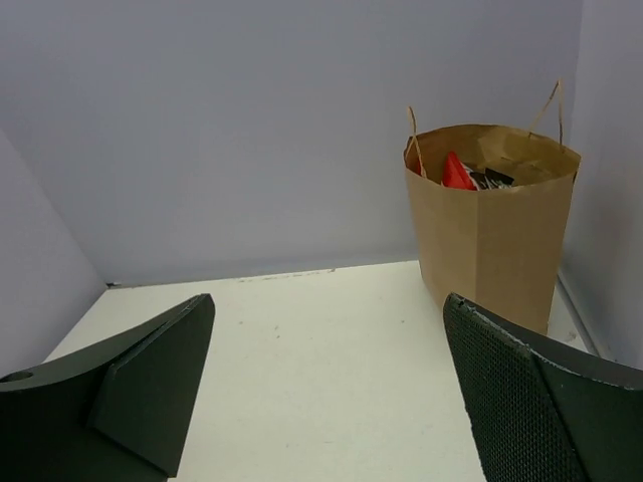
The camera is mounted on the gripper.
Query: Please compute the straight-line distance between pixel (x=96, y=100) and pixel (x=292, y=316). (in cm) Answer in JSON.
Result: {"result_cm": 61.5}
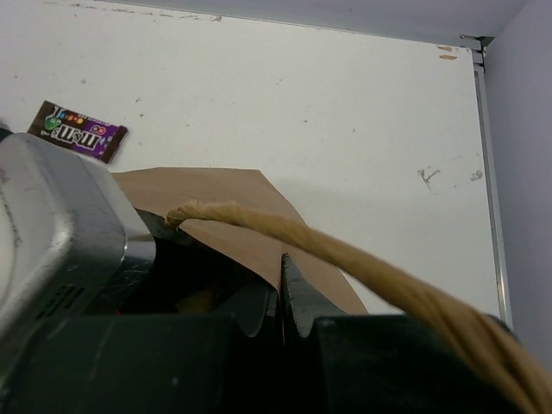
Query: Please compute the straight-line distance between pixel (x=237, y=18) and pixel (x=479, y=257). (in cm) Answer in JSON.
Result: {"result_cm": 53.8}
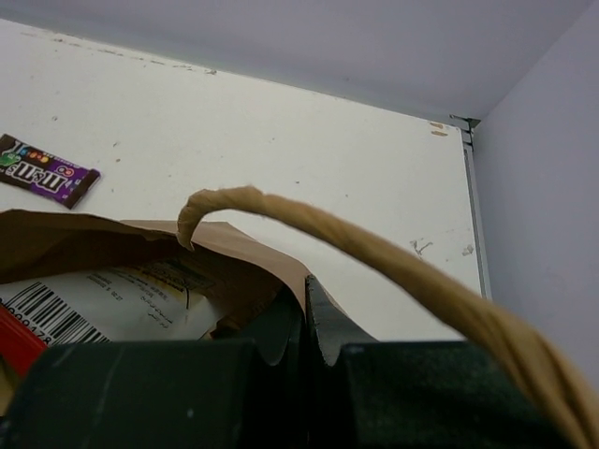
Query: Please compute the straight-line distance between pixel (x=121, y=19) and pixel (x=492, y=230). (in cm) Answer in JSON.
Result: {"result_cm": 68.7}
